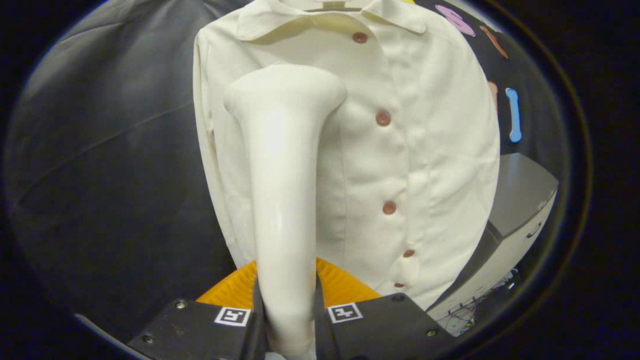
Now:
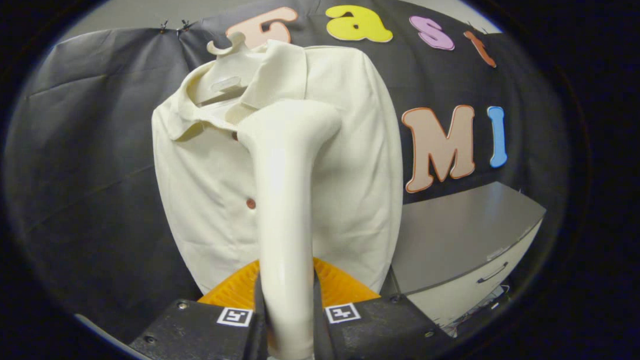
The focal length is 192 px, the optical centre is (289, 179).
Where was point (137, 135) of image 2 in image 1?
[154, 77]
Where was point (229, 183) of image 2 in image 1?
[344, 94]
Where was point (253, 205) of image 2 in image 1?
[378, 123]
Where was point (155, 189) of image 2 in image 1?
[175, 140]
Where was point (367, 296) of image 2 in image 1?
on the gripper
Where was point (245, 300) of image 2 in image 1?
on the gripper
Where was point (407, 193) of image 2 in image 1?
hidden
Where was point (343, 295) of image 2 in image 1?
on the gripper
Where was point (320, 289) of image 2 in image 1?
on the gripper
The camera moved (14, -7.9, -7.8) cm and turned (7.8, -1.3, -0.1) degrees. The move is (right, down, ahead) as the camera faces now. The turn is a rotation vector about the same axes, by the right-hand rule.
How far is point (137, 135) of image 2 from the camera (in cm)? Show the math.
Same point in image 1: (154, 77)
Lens distortion: too large to triangulate
Depth by eye ≈ 40.7 cm
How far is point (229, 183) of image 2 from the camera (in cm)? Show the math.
Same point in image 1: (344, 94)
Lens distortion: too large to triangulate
Depth by eye ≈ 25.5 cm
